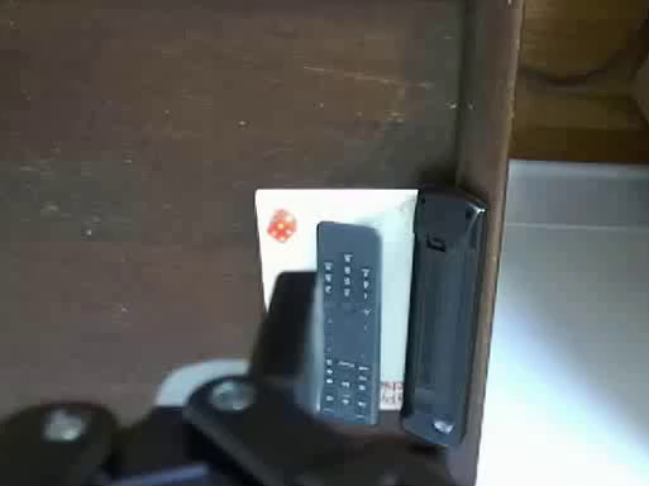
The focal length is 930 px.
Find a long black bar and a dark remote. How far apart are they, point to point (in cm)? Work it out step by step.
Long black bar: at (447, 310), depth ≈ 63.1 cm
Dark remote: at (347, 323), depth ≈ 64.7 cm
Difference across the image ≈ 7.0 cm
Depth difference = 64.7 - 63.1 = 1.6 cm
Total distance = √(difference across the image² + depth difference²) = √(7.0² + 1.6²) = 7.2 cm
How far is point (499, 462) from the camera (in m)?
0.801
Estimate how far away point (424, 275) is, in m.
0.623
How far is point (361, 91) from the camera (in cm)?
59.9
